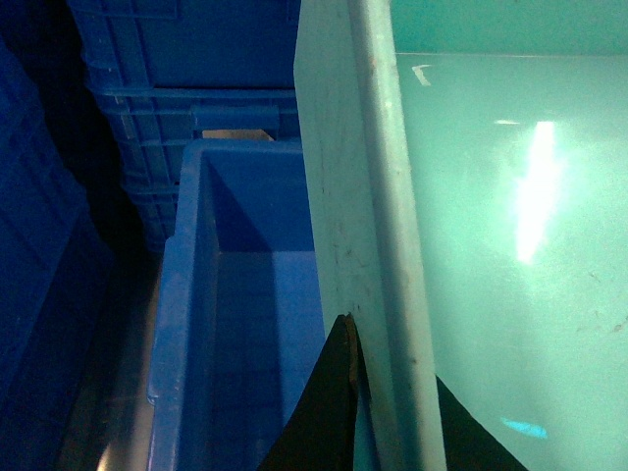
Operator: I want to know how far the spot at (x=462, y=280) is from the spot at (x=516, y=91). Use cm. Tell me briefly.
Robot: Measured in 3D, the distance from the spot at (x=462, y=280) to the spot at (x=516, y=91) is 8.9 centimeters.
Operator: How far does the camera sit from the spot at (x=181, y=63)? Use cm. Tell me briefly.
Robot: Looking through the camera, the spot at (x=181, y=63) is about 39.6 centimeters away.
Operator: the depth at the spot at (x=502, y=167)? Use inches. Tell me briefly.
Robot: The depth of the spot at (x=502, y=167) is 6.7 inches.
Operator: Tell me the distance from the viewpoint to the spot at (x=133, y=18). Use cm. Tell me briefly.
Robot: The depth of the spot at (x=133, y=18) is 35.6 centimeters.
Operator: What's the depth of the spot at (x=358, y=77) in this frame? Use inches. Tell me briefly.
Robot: Relative to the camera, the spot at (x=358, y=77) sits at a depth of 2.4 inches.
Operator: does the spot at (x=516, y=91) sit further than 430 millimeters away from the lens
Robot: no
